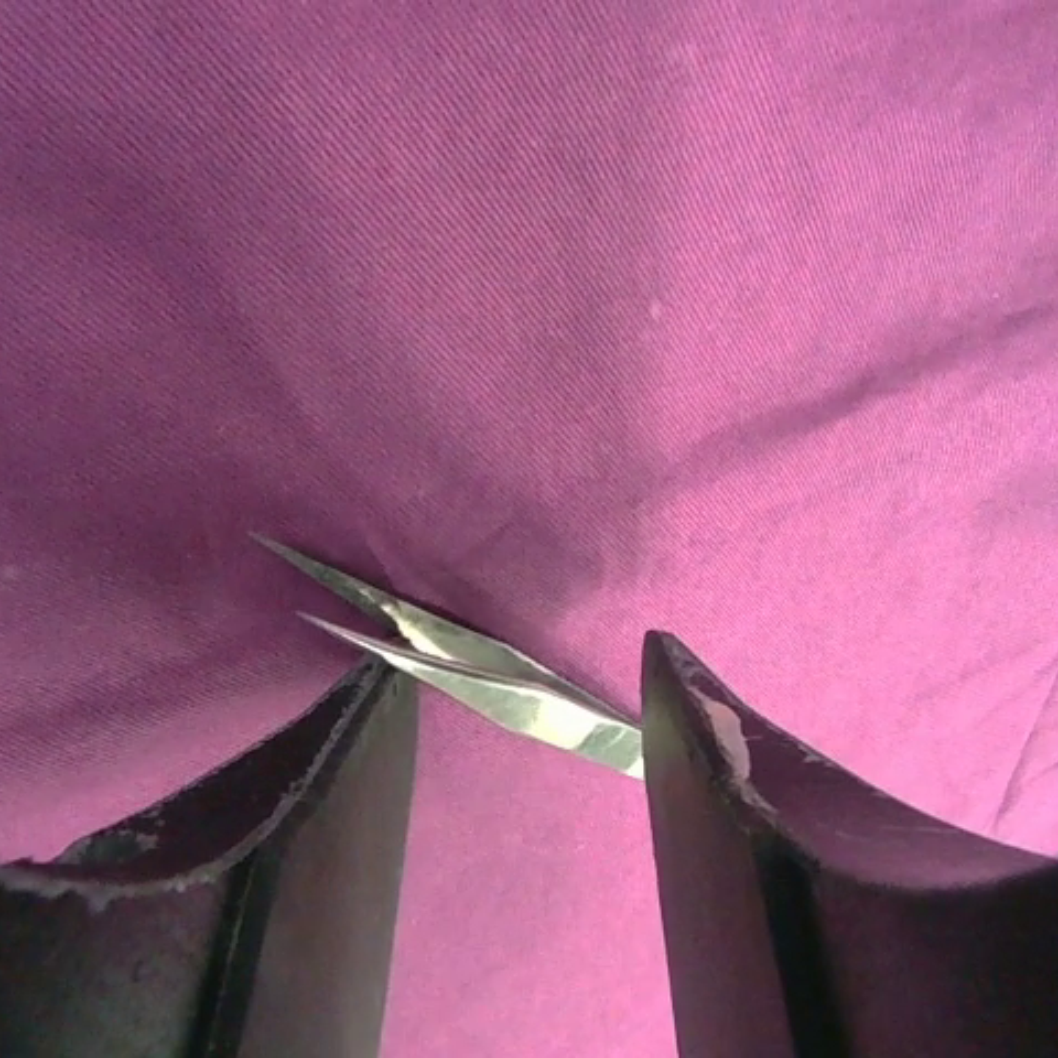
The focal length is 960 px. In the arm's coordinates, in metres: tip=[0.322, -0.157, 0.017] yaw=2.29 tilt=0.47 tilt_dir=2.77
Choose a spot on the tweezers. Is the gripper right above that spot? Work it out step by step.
Tweezers: pixel (448, 655)
Going straight down, the gripper lands at: (511, 627)
Offset right in the image ≈ -0.011 m
Offset up in the image ≈ 0.001 m
Image right, in the arm's axes = (cos(yaw), sin(yaw)) = (cos(2.29), sin(2.29)) = (-0.659, 0.752)
Image up, in the arm's axes = (-sin(yaw), cos(yaw)) = (-0.752, -0.659)
Move = offset right × image right + offset up × image up = -0.011 × (-0.659, 0.752) + 0.001 × (-0.752, -0.659) = (0.006, -0.009) m
New position = tip + move = (0.322, -0.157) + (0.006, -0.009) = (0.328, -0.166) m
Length of the move = √(0.006² + (-0.009)²) = 0.011 m
Lined up (within 0.02 m)? 0.011 < 0.02, so yes
